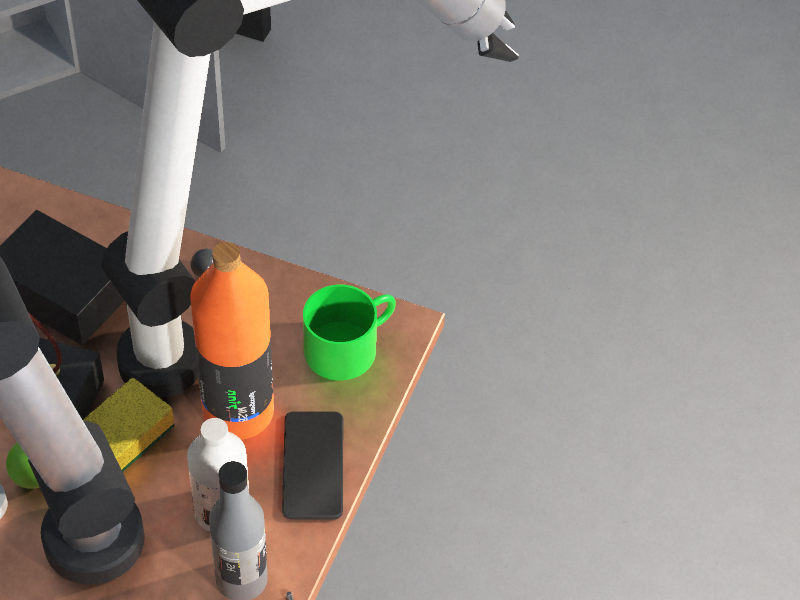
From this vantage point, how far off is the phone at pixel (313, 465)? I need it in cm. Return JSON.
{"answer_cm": 215}
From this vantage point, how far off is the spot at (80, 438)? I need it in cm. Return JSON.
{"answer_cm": 187}
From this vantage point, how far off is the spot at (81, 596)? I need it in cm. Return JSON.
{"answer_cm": 204}
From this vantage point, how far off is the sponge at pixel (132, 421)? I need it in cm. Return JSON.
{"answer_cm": 214}
